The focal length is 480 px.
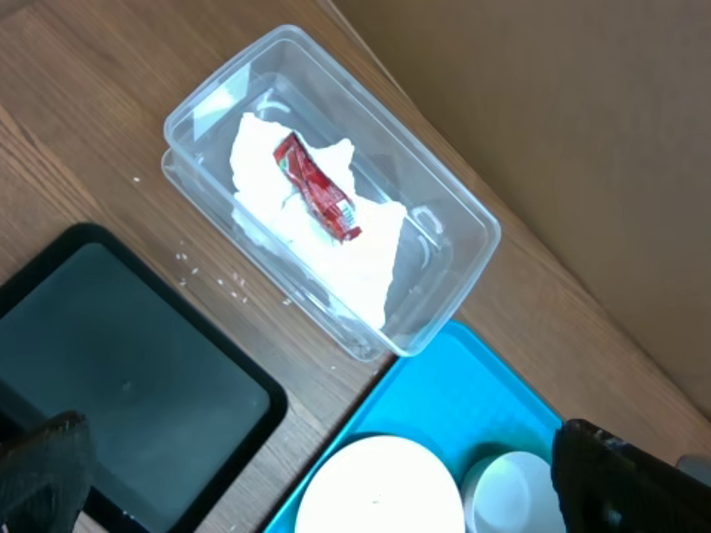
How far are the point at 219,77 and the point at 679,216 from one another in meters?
0.480

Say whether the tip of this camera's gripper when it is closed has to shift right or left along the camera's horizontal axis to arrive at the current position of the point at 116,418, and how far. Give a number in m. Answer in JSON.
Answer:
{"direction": "left", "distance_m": 0.219}

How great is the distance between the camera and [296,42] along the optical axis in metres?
0.484

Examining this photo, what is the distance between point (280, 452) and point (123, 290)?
0.750 feet

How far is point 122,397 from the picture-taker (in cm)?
44.4

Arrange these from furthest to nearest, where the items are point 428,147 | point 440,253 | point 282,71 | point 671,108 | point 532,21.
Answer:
point 428,147 → point 440,253 → point 282,71 → point 532,21 → point 671,108

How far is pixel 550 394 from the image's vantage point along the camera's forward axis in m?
0.629

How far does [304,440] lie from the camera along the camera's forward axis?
50.3 centimetres

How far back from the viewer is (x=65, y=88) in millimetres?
485

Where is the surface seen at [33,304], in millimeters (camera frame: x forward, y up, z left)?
(432, -36, 303)

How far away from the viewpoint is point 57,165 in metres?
0.467

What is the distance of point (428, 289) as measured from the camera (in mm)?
577

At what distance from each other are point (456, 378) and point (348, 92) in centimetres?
34.9

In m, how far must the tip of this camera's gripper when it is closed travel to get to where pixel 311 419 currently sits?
0.437

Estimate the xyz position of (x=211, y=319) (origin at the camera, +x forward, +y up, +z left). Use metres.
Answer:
(0.492, -0.055, 0.151)

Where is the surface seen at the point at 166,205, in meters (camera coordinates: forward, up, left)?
(0.500, 0.065, 0.201)

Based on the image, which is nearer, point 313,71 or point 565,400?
point 313,71

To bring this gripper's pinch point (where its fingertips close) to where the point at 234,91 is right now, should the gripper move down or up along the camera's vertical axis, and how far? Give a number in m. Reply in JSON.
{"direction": "up", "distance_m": 0.214}

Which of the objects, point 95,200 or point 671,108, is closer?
point 671,108

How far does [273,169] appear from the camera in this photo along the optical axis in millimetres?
538

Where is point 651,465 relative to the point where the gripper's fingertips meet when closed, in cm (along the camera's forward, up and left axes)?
(-2.0, 0.4, -5.1)

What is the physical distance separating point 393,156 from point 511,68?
15.3 centimetres

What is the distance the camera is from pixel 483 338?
61.1 cm

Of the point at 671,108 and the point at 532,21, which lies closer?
the point at 671,108

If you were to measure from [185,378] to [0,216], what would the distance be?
0.775 feet

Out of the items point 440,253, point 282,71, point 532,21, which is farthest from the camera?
point 440,253

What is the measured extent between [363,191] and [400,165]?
2.22 inches
